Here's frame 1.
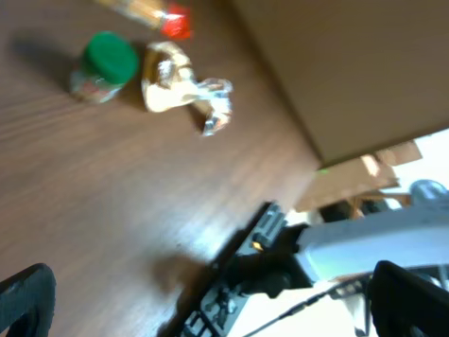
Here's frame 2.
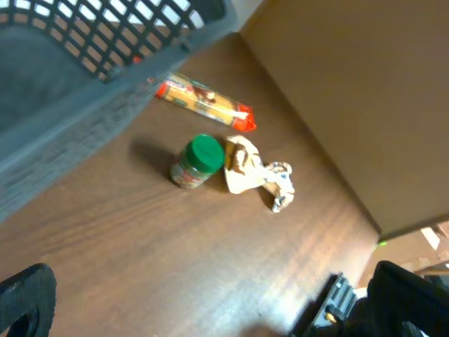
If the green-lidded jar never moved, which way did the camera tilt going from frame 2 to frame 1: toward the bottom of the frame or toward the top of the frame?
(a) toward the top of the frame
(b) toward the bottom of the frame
b
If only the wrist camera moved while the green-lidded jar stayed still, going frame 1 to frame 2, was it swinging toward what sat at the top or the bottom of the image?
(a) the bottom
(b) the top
b
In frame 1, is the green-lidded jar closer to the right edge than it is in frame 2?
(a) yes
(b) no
b
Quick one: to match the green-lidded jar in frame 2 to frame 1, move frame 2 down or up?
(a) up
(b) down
a
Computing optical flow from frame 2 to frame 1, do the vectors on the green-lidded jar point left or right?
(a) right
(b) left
b
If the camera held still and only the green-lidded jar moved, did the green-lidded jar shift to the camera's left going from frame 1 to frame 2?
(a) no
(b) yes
a
